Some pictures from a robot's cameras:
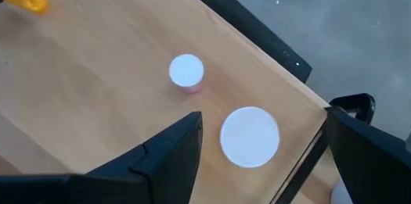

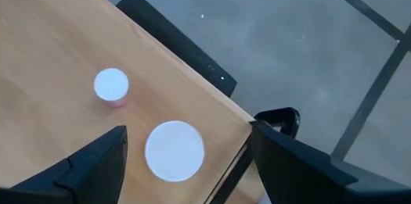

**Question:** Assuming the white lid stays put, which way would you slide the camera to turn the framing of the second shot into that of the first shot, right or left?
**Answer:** left

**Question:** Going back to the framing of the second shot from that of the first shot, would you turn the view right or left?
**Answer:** right

